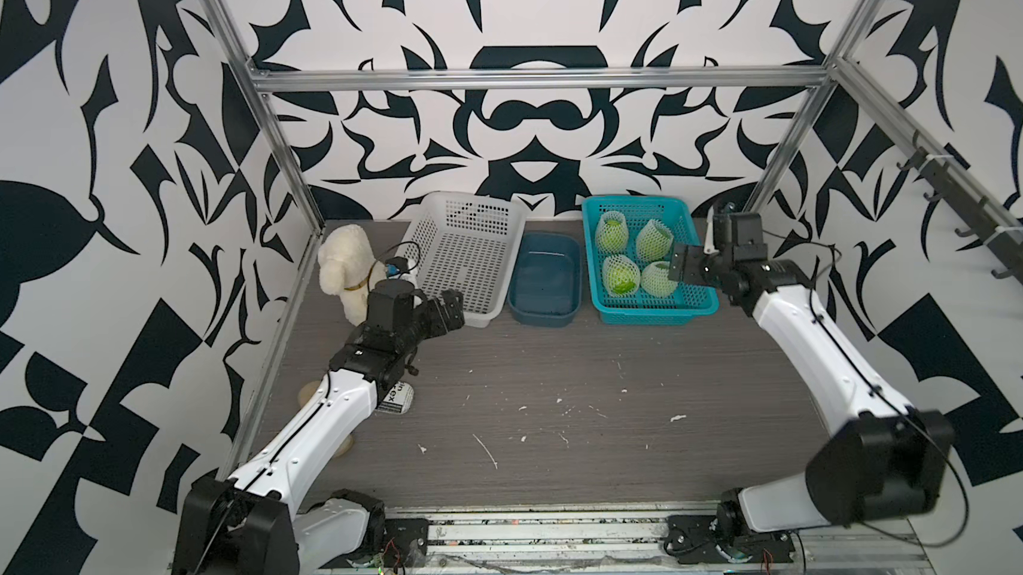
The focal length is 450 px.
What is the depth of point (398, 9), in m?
0.855
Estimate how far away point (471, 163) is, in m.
1.135
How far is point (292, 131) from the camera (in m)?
1.053
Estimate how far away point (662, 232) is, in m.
1.102
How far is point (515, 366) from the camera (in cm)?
97.2
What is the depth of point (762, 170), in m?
1.154
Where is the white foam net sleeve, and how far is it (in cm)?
(611, 231), 109.5 cm
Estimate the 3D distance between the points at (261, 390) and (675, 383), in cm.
88.4
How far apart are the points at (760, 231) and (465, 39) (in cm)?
65.0
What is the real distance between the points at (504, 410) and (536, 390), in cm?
7.7
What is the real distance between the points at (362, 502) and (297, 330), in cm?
49.7
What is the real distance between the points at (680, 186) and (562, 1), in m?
0.570
